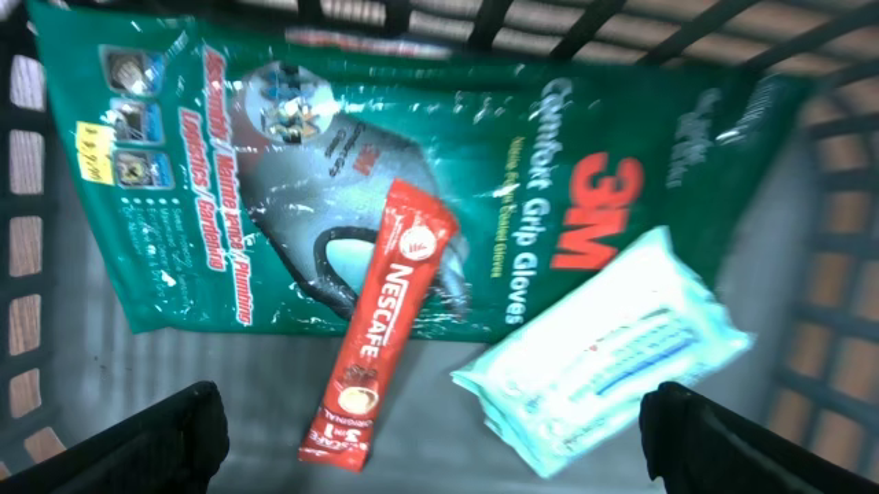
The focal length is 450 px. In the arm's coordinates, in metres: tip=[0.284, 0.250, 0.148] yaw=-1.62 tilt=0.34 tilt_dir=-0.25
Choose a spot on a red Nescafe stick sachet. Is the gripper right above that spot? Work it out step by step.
Red Nescafe stick sachet: pixel (419, 225)
Spot straight below the gripper: (422, 294)
Error right in the picture ≈ -0.002 m
Error up in the picture ≈ 0.032 m
Picture right, in the arm's axes = (cos(yaw), sin(yaw)) = (cos(-1.62), sin(-1.62)) = (-0.049, -0.999)
Picture up, in the arm's axes = (-sin(yaw), cos(yaw)) = (0.999, -0.049)
Move = error right * picture right + error up * picture up = -0.002 * (-0.049, -0.999) + 0.032 * (0.999, -0.049) = (0.032, 0.000) m
Target = tip + move = (0.284, 0.250) + (0.032, 0.000) = (0.316, 0.250) m
Distance to move = sqrt(0.032^2 + 0.000^2) = 0.032 m
Lined up (within 0.02 m)? 0.032 >= 0.02, so no
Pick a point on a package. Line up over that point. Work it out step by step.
Package: pixel (639, 331)
Spot straight below the gripper: (422, 294)
Error right in the picture ≈ 0.097 m
Error up in the picture ≈ -0.015 m
Picture right, in the arm's axes = (cos(yaw), sin(yaw)) = (cos(-1.62), sin(-1.62)) = (-0.049, -0.999)
Picture up, in the arm's axes = (-sin(yaw), cos(yaw)) = (0.999, -0.049)
Move = error right * picture right + error up * picture up = 0.097 * (-0.049, -0.999) + (-0.015) * (0.999, -0.049) = (-0.020, -0.096) m
Target = tip + move = (0.284, 0.250) + (-0.020, -0.096) = (0.264, 0.154) m
Distance to move = sqrt((-0.020)^2 + (-0.096)^2) = 0.098 m
Already lined up (within 0.02 m)? 0.098 >= 0.02, so no
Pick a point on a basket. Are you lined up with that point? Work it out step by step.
Basket: pixel (801, 273)
Spot straight below the gripper: (422, 294)
Error right in the picture ≈ 0.185 m
Error up in the picture ≈ 0.007 m
Picture right, in the arm's axes = (cos(yaw), sin(yaw)) = (cos(-1.62), sin(-1.62)) = (-0.049, -0.999)
Picture up, in the arm's axes = (-sin(yaw), cos(yaw)) = (0.999, -0.049)
Move = error right * picture right + error up * picture up = 0.185 * (-0.049, -0.999) + 0.007 * (0.999, -0.049) = (-0.002, -0.185) m
Target = tip + move = (0.284, 0.250) + (-0.002, -0.185) = (0.282, 0.065) m
Distance to move = sqrt((-0.002)^2 + (-0.185)^2) = 0.185 m
Lined up (within 0.02 m)? 0.185 >= 0.02, so no
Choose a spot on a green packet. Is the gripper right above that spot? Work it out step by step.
Green packet: pixel (242, 136)
Spot straight below the gripper: (422, 294)
Error right in the picture ≈ -0.069 m
Error up in the picture ≈ 0.067 m
Picture right, in the arm's axes = (cos(yaw), sin(yaw)) = (cos(-1.62), sin(-1.62)) = (-0.049, -0.999)
Picture up, in the arm's axes = (-sin(yaw), cos(yaw)) = (0.999, -0.049)
Move = error right * picture right + error up * picture up = -0.069 * (-0.049, -0.999) + 0.067 * (0.999, -0.049) = (0.070, 0.066) m
Target = tip + move = (0.284, 0.250) + (0.070, 0.066) = (0.354, 0.316) m
Distance to move = sqrt(0.070^2 + 0.066^2) = 0.096 m
Lined up (within 0.02 m)? 0.096 >= 0.02, so no
